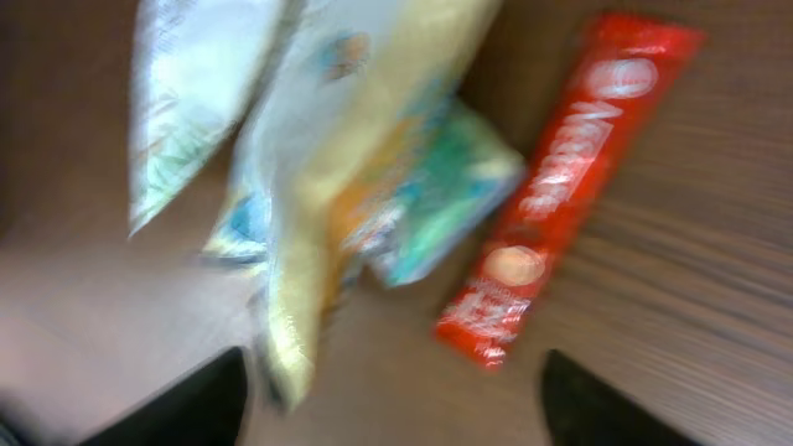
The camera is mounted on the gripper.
Input: Fingertips: closer than 20 centimetres to the small green packet near <436, 186>?
Output: Yes
